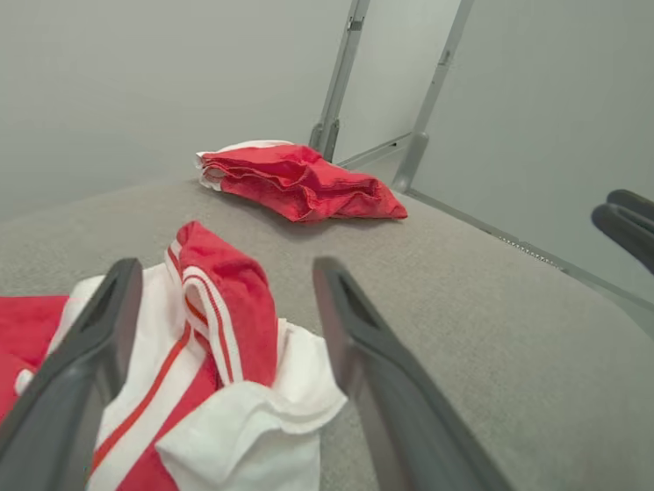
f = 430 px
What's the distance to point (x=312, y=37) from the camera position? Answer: about 972 millimeters
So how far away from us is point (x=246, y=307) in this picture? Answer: about 184 millimeters
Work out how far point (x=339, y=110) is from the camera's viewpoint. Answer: about 1209 millimeters
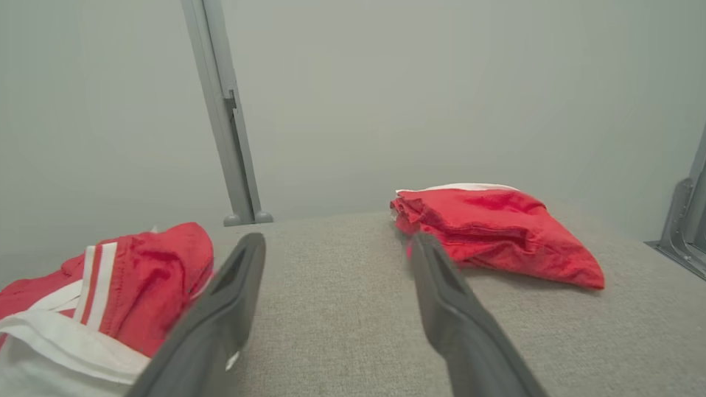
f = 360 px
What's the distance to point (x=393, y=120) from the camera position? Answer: about 738 millimeters
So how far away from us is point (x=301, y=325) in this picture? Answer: about 268 millimeters
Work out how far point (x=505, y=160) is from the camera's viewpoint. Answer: about 777 millimeters
